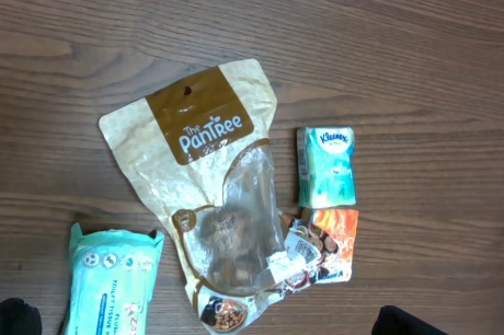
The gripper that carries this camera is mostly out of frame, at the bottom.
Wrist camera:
The distance separating the teal wipes pack @ (115, 255) from the fingertips is 21.1 centimetres.
From the fingertips, the distance to the tan PanTree snack bag @ (185, 137) comes to 20.6 centimetres.
